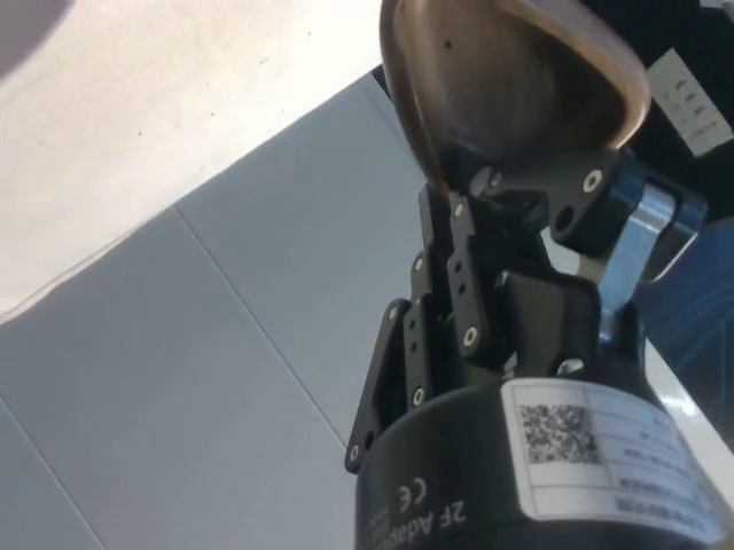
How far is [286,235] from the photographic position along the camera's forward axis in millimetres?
1128

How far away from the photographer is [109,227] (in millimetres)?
517

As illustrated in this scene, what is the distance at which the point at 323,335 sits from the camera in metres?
1.133

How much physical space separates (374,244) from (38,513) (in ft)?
2.308

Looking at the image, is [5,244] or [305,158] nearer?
[5,244]

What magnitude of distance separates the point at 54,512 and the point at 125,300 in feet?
1.203

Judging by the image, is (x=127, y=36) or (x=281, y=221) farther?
(x=281, y=221)

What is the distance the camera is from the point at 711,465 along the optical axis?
145.9cm

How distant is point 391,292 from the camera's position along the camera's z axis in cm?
112.8

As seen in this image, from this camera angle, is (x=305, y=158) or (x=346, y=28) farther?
(x=305, y=158)

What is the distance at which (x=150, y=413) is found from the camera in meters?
1.146

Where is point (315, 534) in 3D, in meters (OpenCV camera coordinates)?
(-0.086, 0.400, 1.134)

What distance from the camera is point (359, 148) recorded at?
112.3 cm

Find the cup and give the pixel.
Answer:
(515, 79)

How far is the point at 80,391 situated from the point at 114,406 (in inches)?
2.30

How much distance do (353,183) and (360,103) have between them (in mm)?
128

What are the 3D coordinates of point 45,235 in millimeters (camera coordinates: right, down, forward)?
(-209, -33, 454)

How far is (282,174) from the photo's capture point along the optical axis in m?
1.122
